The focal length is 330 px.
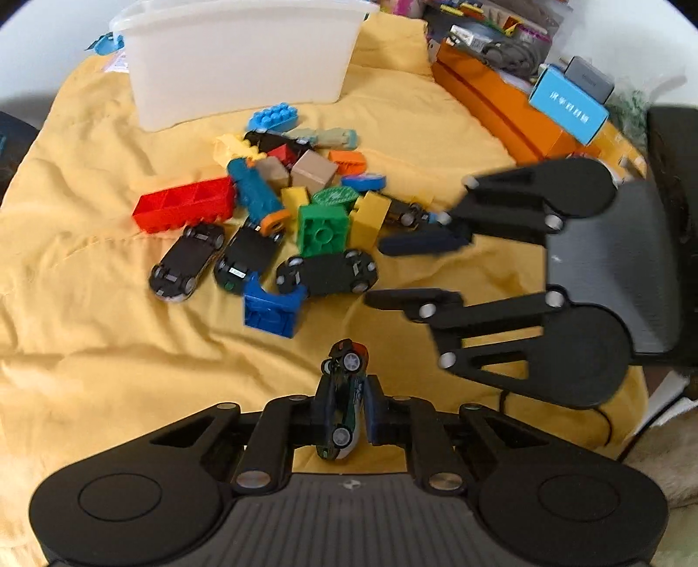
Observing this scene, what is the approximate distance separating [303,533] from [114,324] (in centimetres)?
18.6

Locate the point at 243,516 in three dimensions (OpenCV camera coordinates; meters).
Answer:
(-0.019, 0.037, 0.049)

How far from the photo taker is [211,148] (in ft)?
0.857

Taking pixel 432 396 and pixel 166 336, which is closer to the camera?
pixel 166 336

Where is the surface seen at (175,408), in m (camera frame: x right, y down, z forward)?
(-0.096, 0.054, 0.156)

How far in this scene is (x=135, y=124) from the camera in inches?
9.99

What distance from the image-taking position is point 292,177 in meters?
0.236

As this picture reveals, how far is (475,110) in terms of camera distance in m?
0.416

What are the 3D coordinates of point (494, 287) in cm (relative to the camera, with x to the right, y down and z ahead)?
(12.0, -1.9, 25.2)

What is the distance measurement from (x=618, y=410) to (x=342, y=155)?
14.03 inches

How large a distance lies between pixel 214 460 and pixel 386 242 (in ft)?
0.511

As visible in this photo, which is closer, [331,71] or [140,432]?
[140,432]

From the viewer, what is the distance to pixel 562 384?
0.342ft

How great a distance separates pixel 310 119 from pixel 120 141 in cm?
20.5

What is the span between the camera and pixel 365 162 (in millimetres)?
280

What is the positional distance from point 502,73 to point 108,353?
566mm

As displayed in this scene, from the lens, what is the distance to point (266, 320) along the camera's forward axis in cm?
18.4

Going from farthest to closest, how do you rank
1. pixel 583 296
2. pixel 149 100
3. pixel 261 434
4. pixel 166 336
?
pixel 149 100
pixel 166 336
pixel 583 296
pixel 261 434

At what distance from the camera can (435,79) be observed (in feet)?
1.556

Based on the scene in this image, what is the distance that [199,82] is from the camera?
0.788ft

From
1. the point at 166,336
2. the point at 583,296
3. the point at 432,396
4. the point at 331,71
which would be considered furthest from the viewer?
the point at 331,71

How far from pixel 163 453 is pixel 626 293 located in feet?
0.541

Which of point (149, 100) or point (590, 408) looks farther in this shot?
point (149, 100)
